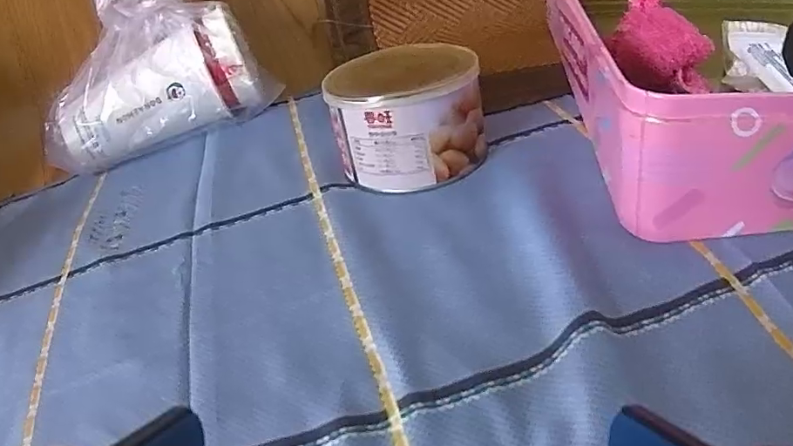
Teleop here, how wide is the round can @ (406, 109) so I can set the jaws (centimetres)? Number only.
8
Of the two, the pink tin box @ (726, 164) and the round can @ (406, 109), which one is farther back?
round can
